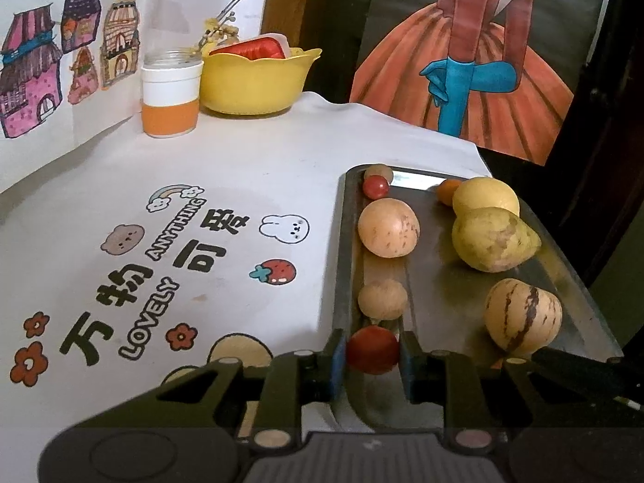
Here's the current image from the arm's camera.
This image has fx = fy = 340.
Operator: Moving sideways, through which edge could the orange-and-white jar leave the frame only after the longer trip: right or left?
[A] right [B] left
Robot: A
Operator: Should a gripper that must stay clear of the tan round fruit near column 389, row 229 avoid moving left from the orange-and-white jar, as seen by the camera?
[A] no [B] yes
Robot: A
Operator: Cutting a taut straight cable from the camera to each object, which object, the red cherry tomato near column 373, row 350 or the orange-and-white jar, gets the longer cable?
[A] the orange-and-white jar [B] the red cherry tomato
Robot: A
Operator: Moving straight from the camera at a steady speed, which of the striped pale melon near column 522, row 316 or the orange-and-white jar would be reached sooner?
[A] the striped pale melon [B] the orange-and-white jar
Robot: A
Operator: In Hebrew reading order, which of the striped pale melon or the red cherry tomato near column 373, row 350 would be read last?
[A] the red cherry tomato [B] the striped pale melon
Robot: A
Operator: If I tell someone standing where the camera is to look left of the striped pale melon to find the red cherry tomato near column 373, row 350, is that correct advice?
[A] yes [B] no
Robot: A
